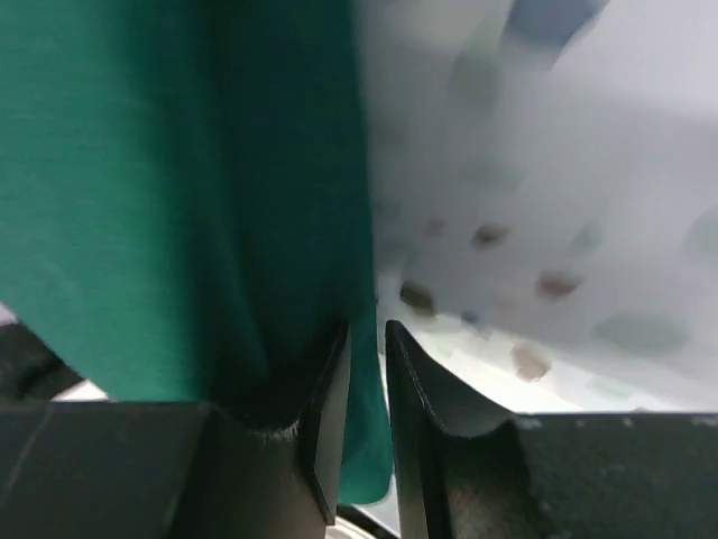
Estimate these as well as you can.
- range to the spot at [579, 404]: 0.144 meters
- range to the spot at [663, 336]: 0.101 meters
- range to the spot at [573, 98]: 0.073 meters
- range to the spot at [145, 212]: 0.081 meters
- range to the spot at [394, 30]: 0.082 meters
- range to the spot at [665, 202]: 0.078 meters
